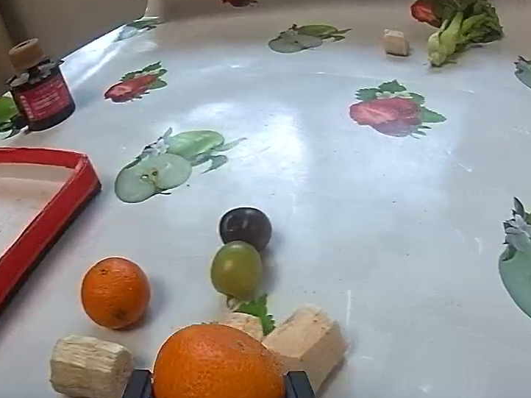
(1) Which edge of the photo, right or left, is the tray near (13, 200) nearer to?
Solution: left
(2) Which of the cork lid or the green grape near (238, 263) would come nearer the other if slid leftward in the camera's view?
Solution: the green grape
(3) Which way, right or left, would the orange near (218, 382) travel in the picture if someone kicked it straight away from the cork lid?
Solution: right
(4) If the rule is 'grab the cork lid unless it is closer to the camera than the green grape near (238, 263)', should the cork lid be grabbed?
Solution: yes
